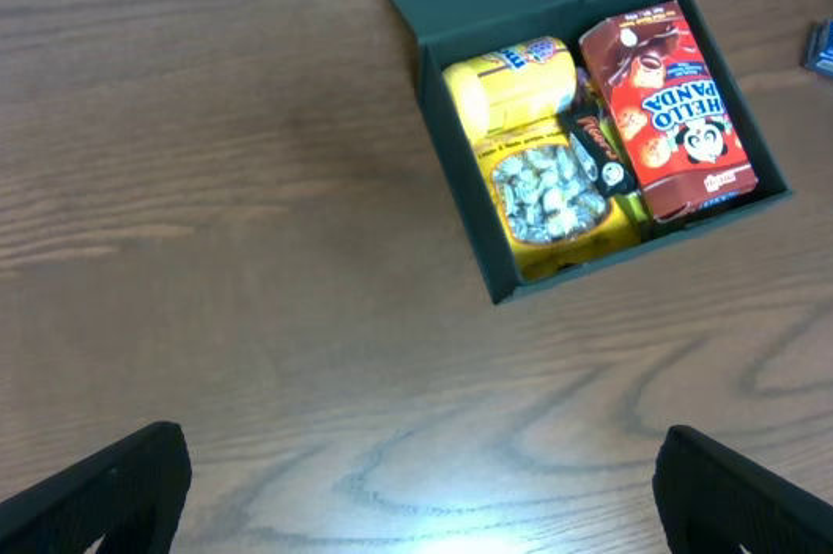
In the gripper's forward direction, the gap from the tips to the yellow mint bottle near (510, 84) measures 12.0in.
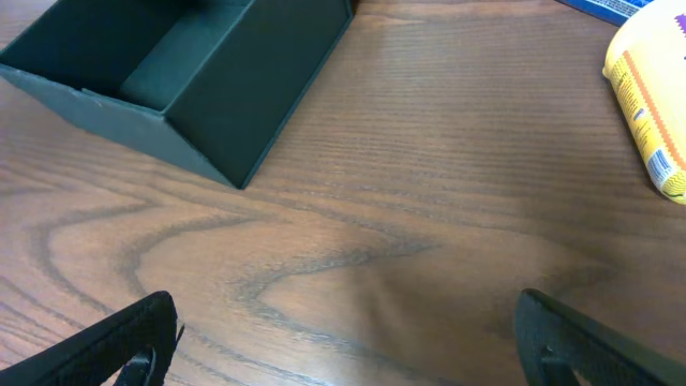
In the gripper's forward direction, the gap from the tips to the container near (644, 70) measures 4.0in.
